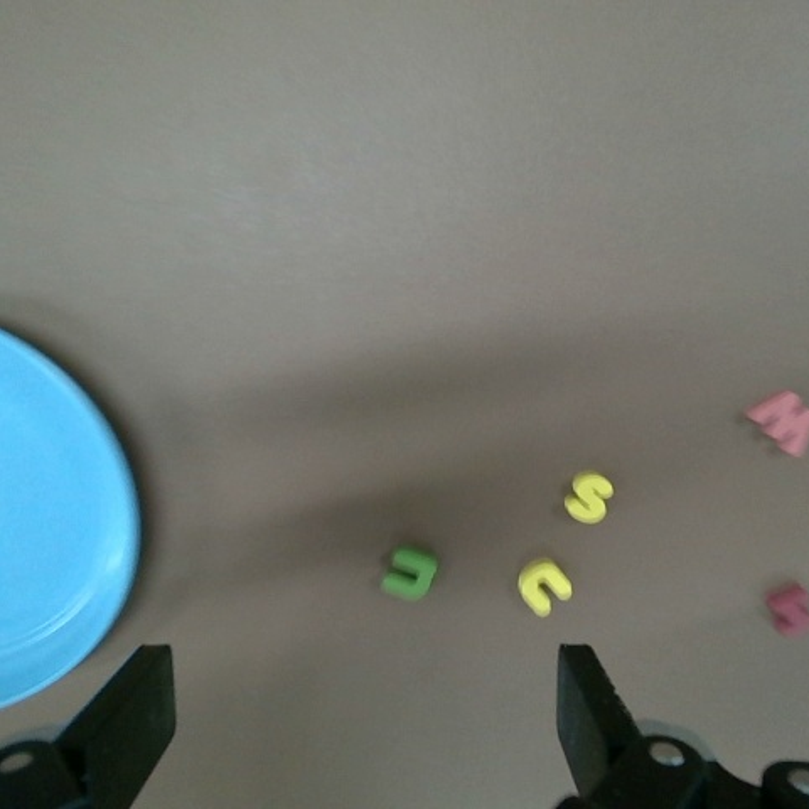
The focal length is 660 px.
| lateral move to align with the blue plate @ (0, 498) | Left 0.186 metres |
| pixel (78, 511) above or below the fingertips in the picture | Above |
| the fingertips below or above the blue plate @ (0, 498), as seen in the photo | Below |
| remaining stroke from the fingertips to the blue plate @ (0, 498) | 0.148 metres |
